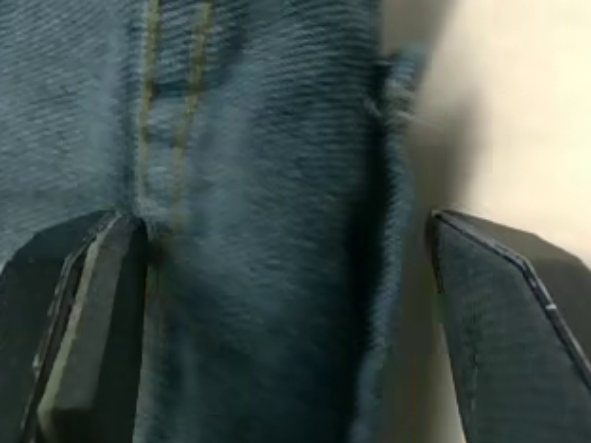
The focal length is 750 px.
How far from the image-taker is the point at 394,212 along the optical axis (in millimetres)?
92

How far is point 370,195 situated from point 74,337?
1.67 inches

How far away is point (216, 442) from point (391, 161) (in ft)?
0.134

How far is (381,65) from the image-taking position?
0.096 metres

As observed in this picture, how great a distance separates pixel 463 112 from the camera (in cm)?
10.2

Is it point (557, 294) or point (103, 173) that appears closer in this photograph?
point (557, 294)

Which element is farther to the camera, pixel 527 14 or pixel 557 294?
pixel 527 14

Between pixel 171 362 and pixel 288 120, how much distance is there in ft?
0.114

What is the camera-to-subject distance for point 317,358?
0.091 metres

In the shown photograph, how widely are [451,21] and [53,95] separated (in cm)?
5.8

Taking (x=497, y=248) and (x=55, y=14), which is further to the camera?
(x=55, y=14)

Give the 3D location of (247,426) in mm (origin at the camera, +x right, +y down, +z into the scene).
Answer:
(-6, 25, 91)

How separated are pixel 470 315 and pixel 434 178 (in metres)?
0.020

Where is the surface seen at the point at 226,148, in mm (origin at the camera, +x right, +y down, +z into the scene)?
(-9, -9, 91)

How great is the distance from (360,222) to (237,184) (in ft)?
0.053

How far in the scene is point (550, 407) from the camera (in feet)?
0.225

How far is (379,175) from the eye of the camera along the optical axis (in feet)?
0.309

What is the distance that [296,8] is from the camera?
3.55 inches

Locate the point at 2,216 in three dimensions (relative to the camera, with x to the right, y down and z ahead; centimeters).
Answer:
(-4.6, -0.1, 11.4)

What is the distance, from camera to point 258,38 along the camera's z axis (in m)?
0.090

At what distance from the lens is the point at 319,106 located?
9.0cm
